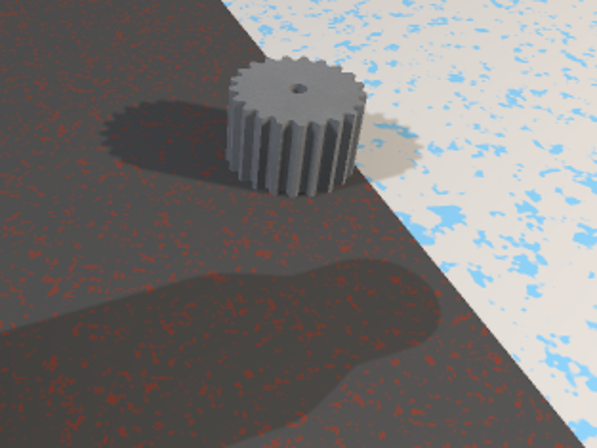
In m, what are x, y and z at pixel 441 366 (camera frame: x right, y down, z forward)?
(0.032, 0.032, 0.171)

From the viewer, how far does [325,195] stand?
0.712ft

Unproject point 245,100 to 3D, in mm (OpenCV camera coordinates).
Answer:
(-15, -34, 208)

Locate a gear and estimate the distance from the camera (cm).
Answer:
[294, 124], 20.2 cm

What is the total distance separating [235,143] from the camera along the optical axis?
21.6 cm

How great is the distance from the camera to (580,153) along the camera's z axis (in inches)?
9.73

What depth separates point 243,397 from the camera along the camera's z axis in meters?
0.158

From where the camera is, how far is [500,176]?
0.766ft

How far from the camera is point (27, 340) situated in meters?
0.164

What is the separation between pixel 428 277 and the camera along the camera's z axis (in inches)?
7.64

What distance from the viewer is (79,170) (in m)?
0.215
